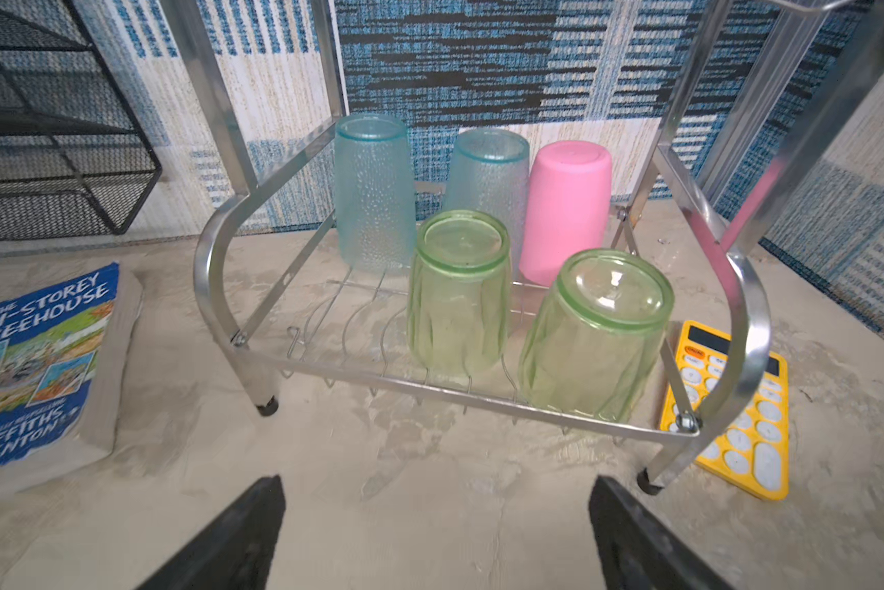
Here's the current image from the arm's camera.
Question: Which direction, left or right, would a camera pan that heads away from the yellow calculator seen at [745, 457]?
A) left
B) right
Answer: A

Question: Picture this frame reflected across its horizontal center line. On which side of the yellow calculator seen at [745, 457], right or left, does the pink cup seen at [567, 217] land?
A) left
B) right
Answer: A

